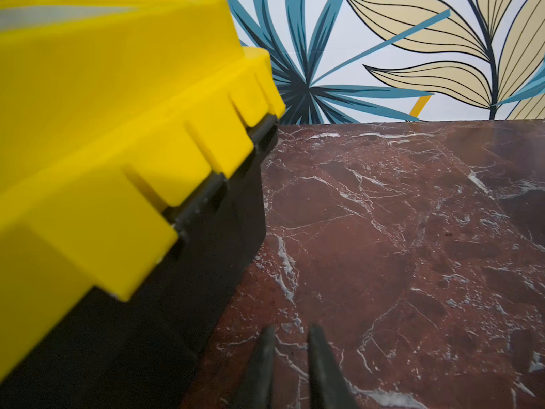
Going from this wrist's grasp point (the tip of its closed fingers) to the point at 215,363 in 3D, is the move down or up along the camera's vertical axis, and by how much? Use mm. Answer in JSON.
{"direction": "down", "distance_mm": 57}

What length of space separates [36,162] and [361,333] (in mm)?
196

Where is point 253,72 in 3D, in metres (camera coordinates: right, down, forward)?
(-0.009, -0.065, 0.121)

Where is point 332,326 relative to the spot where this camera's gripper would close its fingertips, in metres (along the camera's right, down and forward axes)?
(0.040, 0.040, 0.081)

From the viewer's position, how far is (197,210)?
0.286 feet

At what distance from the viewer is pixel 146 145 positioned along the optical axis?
0.07 metres

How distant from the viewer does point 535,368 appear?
0.14 metres

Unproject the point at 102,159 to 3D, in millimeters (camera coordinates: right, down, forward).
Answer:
(-46, -11, 66)

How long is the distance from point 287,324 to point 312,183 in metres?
0.17

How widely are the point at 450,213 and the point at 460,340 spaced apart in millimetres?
132

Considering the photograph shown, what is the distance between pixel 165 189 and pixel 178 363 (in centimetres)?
10.9

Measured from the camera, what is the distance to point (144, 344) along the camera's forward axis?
104 mm

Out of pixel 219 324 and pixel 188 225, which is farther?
pixel 219 324

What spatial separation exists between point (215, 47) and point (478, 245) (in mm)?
273

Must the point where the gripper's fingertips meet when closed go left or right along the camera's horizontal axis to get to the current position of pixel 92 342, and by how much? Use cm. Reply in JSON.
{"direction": "left", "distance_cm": 5.9}

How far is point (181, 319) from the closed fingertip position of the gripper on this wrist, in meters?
0.07

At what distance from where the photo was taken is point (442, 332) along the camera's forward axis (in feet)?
0.54

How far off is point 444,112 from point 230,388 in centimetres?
50.5

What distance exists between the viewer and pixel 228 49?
4.62 inches

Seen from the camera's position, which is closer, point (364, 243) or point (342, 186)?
point (364, 243)

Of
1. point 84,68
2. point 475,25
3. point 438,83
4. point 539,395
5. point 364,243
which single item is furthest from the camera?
point 438,83

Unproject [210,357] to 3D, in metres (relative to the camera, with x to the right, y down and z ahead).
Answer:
(-0.044, 0.104, 0.172)

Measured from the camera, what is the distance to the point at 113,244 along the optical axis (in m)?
0.07

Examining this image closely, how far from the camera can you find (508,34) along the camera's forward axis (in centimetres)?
32.1

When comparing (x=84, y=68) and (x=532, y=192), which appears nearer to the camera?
(x=84, y=68)

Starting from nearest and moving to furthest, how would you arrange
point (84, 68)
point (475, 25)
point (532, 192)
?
1. point (84, 68)
2. point (532, 192)
3. point (475, 25)

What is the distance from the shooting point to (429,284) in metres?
0.19
